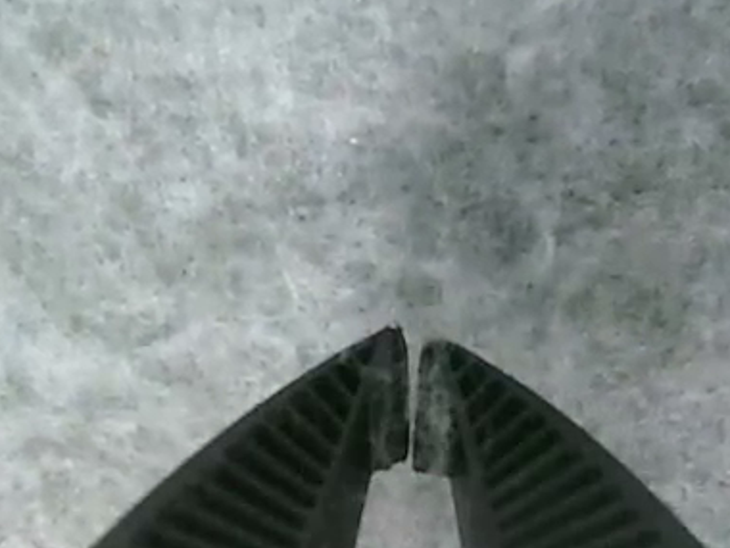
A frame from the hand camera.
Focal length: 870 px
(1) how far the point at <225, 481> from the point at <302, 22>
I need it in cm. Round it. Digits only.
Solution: 6
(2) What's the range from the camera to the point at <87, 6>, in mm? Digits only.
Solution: 122
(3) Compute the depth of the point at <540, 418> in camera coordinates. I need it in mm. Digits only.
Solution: 107
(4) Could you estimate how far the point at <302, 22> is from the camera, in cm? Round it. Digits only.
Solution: 12
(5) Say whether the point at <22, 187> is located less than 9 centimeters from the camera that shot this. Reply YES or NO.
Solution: NO
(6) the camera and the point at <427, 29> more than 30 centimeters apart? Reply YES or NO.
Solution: NO
